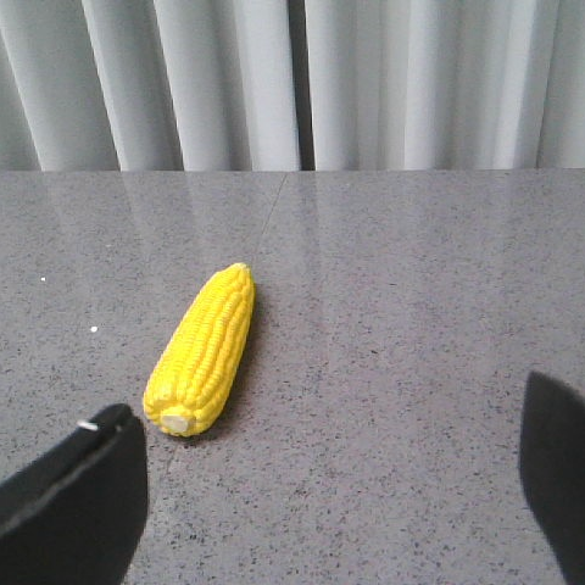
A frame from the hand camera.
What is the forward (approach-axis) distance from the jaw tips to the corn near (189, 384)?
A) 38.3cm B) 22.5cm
B
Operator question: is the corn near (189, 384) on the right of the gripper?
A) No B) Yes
A
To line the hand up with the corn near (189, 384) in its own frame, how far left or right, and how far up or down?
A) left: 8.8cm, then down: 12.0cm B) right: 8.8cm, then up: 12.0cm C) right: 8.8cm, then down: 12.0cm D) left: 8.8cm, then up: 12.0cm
A
